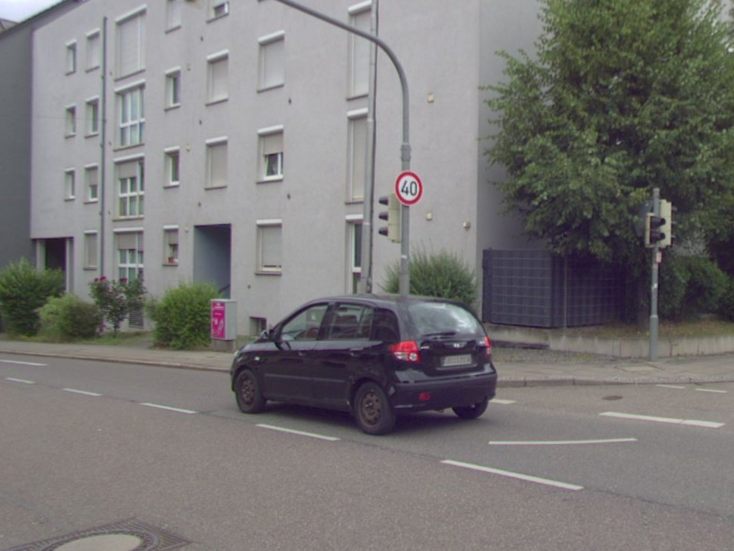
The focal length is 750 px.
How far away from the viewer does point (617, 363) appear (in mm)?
13630

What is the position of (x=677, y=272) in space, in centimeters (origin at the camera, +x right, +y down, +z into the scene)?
(710, -6, 1632)

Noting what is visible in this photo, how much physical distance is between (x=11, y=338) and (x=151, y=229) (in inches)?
329

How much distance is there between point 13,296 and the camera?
107 ft

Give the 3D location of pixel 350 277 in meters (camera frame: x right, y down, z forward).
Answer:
(-0.39, 0.05, 20.71)

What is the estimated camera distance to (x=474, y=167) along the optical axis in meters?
16.9

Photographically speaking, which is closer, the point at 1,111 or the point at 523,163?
the point at 523,163

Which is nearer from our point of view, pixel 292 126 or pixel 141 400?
pixel 141 400

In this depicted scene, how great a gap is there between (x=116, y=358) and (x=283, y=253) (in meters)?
5.20

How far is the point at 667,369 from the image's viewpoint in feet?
42.4

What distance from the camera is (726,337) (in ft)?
51.3

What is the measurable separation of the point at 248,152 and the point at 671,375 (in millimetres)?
15995

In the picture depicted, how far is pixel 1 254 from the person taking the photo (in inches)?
1541

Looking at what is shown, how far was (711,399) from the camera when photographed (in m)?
9.76

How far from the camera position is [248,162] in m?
24.4

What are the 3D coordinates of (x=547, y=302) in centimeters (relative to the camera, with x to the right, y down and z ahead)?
(384, 58, 1559)

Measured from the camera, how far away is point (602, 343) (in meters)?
14.4

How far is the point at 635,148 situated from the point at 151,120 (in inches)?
804

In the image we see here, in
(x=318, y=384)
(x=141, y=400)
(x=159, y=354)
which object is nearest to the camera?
(x=318, y=384)

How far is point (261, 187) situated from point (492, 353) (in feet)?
56.3

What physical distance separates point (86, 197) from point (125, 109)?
459 cm

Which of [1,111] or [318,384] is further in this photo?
[1,111]

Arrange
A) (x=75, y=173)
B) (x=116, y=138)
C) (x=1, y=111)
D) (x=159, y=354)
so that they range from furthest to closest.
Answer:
(x=1, y=111)
(x=75, y=173)
(x=116, y=138)
(x=159, y=354)
